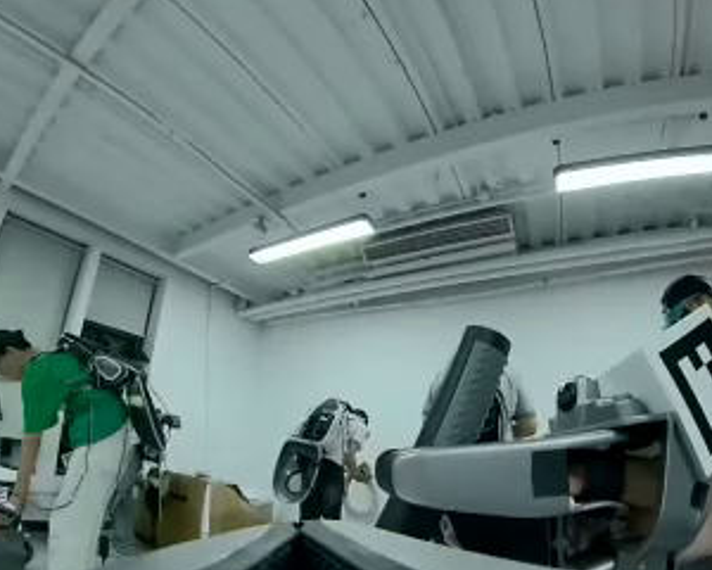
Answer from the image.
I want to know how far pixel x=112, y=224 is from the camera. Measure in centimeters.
Somewhere near 275.9 centimeters.
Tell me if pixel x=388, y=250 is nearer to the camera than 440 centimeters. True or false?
true
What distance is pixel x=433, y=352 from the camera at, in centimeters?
About 337.5 centimeters from the camera.
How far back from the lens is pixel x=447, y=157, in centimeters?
Roughly 217.0 centimeters from the viewpoint.
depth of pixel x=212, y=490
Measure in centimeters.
Approximately 208.9 centimeters.
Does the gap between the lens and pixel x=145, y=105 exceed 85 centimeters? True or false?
true
